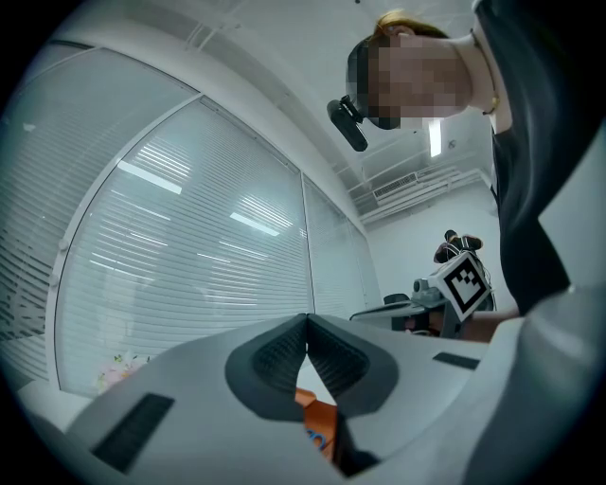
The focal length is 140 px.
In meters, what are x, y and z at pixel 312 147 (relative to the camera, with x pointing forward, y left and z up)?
(1.972, -0.151, 1.477)

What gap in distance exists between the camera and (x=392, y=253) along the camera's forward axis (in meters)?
2.453

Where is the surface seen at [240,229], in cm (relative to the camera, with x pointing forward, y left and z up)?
(61.6, 28.2, 5.8)

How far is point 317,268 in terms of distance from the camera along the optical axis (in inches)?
39.10

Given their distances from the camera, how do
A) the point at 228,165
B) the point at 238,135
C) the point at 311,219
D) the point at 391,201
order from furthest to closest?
1. the point at 391,201
2. the point at 311,219
3. the point at 238,135
4. the point at 228,165

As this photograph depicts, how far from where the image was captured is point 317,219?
1.263 m

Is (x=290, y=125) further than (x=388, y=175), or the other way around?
(x=388, y=175)

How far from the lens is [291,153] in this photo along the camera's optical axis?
1268 millimetres

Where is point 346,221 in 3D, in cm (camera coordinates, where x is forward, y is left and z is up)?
(198.3, -61.4, 30.5)

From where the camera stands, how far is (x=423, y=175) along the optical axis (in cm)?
202.7

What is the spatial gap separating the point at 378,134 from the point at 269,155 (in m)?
1.907

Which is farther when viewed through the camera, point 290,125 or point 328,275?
point 290,125

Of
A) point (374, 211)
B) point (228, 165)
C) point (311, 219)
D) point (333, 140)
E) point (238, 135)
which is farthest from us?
point (374, 211)

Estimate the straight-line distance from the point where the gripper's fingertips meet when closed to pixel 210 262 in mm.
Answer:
493

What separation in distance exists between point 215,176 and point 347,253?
4.654 ft

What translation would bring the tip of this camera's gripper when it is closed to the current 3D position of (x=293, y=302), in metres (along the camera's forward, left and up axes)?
(0.604, 0.061, -0.263)

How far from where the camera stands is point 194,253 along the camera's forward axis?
1.396 feet

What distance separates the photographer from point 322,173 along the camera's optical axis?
1837mm

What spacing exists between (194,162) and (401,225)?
10.317 feet

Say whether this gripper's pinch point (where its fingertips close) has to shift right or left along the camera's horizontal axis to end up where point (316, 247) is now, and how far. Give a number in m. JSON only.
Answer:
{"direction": "right", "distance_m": 0.095}

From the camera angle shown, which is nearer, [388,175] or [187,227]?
[187,227]

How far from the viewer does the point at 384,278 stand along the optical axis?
7.852ft

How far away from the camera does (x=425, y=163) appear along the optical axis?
2075 mm

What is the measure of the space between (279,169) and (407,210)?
271.8 centimetres

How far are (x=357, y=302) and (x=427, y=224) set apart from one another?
217.9cm

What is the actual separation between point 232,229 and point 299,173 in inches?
38.29

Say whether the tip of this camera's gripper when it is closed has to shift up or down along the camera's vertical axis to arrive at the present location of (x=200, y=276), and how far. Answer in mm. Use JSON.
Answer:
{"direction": "down", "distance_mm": 62}
